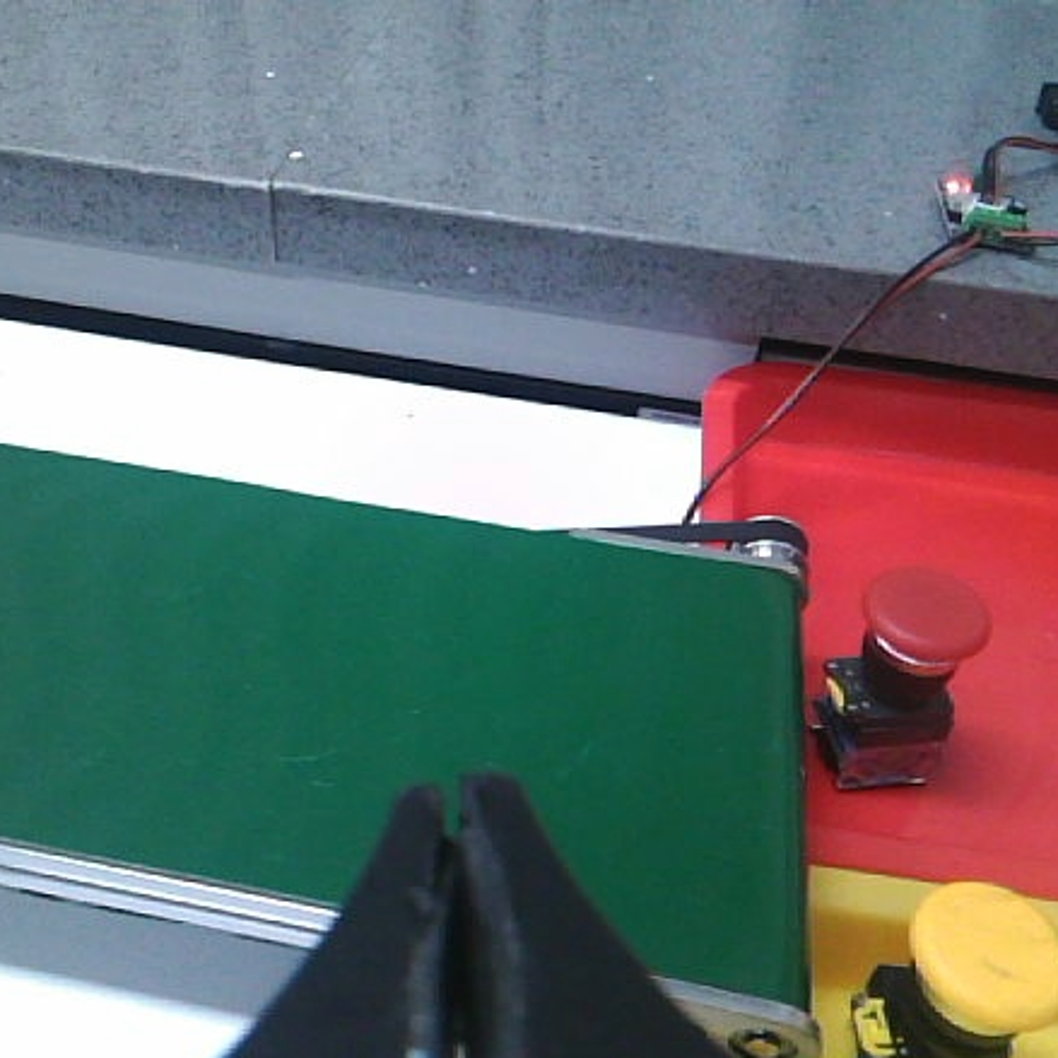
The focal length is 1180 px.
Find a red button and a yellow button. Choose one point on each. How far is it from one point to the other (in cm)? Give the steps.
Red button: at (926, 615), depth: about 36.8 cm
Yellow button: at (996, 970), depth: about 28.3 cm
Difference across the image: about 8.1 cm
Depth difference = 36.8 - 28.3 = 8.5 cm
Distance = sqrt(difference across the image^2 + depth difference^2) = sqrt(8.1^2 + 8.5^2) = 11.7 cm
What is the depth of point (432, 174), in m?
0.523
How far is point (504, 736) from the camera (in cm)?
33.7
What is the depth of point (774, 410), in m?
0.528
